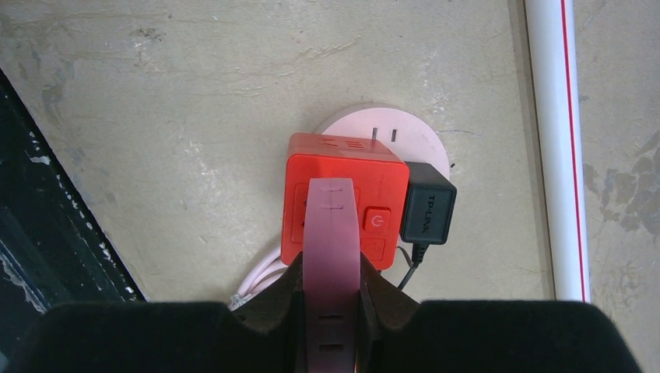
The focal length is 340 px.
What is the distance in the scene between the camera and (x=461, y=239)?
28.1 centimetres

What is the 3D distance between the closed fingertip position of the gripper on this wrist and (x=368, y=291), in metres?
0.060

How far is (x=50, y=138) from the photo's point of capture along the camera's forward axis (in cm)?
22.1

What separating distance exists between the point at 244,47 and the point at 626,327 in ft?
1.429

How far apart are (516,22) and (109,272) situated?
1.133 ft

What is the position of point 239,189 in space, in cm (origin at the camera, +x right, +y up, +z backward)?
(-7.1, 0.1, -24.7)

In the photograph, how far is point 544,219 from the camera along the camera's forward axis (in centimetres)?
28.3

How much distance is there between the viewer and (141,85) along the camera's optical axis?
21.7 centimetres

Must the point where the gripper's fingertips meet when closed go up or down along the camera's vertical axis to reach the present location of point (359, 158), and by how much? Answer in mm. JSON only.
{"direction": "up", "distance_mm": 41}

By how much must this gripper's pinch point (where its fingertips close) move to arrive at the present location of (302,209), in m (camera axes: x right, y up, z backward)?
(-0.014, 0.017, -0.013)

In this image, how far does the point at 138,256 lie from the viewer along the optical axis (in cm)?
25.5

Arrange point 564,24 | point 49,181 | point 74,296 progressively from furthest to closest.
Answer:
1. point 74,296
2. point 49,181
3. point 564,24

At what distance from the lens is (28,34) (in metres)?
0.201

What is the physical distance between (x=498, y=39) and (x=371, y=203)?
0.527ft

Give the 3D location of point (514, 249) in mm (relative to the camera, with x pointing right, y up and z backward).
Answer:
(153, -50, -290)

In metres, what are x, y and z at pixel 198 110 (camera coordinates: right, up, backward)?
(-0.093, 0.054, -0.226)

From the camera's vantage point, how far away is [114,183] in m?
0.235

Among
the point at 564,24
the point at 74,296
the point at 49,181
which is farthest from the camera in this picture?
the point at 74,296

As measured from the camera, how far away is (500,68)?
238 millimetres

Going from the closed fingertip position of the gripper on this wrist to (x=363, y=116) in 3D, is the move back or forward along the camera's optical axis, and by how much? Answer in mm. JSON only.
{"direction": "forward", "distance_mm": 63}

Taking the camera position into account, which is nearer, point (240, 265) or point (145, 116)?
point (145, 116)

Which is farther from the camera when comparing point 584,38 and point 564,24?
point 584,38

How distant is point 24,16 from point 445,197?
26.5 centimetres

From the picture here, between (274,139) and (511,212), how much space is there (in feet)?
0.656

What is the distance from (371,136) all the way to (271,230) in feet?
0.350

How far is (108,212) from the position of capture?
0.241m

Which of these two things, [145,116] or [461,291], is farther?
[461,291]
